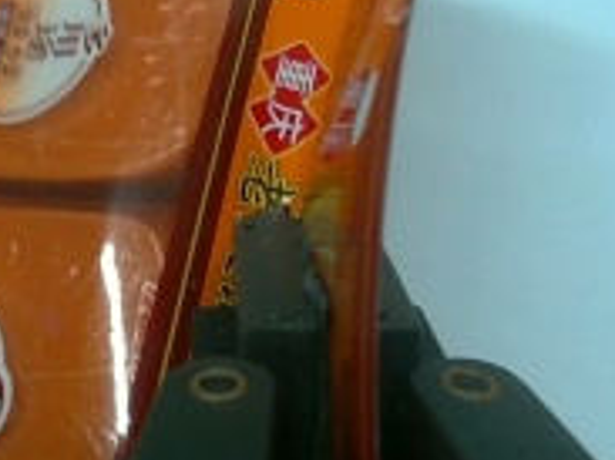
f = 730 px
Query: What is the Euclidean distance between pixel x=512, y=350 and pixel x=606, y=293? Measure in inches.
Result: 0.9 inches
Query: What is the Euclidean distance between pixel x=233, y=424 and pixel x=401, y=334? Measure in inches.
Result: 0.9 inches
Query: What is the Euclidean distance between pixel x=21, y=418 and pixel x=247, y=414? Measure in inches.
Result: 2.3 inches
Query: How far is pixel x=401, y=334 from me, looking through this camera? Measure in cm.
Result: 8.1 centimetres
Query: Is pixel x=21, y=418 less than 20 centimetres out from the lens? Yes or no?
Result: yes
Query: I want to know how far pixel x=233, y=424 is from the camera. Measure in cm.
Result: 6.7 centimetres
